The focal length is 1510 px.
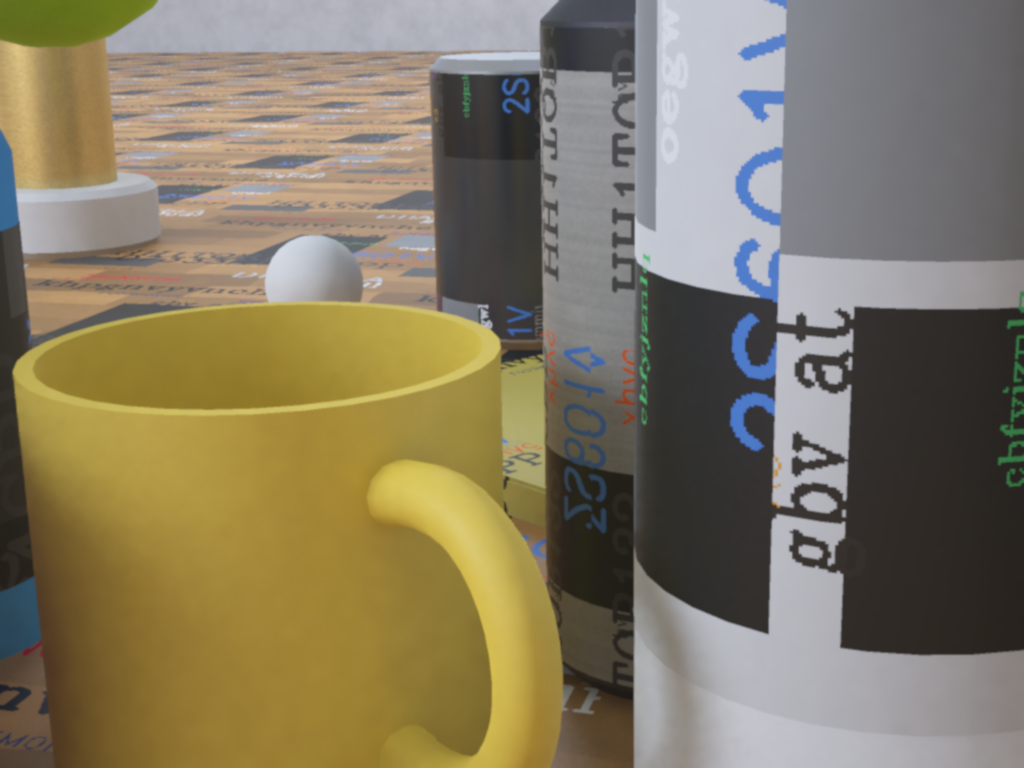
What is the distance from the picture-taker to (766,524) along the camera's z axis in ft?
0.652

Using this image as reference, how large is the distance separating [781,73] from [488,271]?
39.3 centimetres

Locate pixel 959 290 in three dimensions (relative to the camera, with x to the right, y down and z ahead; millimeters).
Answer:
(54, -11, 183)

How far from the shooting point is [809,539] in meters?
0.196

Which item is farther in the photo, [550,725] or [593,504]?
[593,504]

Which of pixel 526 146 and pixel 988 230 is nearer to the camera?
pixel 988 230

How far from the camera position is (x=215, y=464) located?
8.55 inches

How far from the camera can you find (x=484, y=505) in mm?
209

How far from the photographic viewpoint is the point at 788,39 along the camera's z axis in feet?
0.598

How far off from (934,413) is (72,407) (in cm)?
12.3

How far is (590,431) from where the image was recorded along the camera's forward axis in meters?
0.283

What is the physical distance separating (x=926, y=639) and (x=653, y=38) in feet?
0.285

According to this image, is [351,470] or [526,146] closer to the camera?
[351,470]

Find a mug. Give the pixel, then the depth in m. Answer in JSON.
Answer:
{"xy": [282, 544], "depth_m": 0.221}

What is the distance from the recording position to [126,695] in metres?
0.231

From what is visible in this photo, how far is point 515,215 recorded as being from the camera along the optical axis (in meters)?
0.566

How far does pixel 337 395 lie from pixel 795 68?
137 millimetres

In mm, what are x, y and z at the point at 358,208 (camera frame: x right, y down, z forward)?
(-98, -113, 967)
